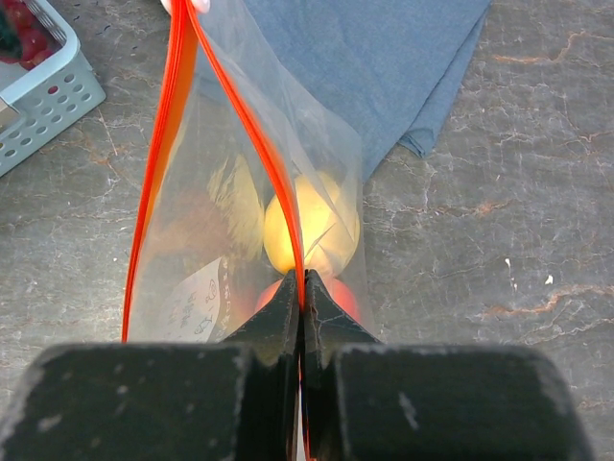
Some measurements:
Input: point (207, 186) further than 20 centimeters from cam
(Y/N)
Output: Y
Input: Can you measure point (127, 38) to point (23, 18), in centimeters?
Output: about 8 centimeters
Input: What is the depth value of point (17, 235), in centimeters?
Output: about 31 centimeters
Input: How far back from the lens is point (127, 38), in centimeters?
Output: about 34 centimeters
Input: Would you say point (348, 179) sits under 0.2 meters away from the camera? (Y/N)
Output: N
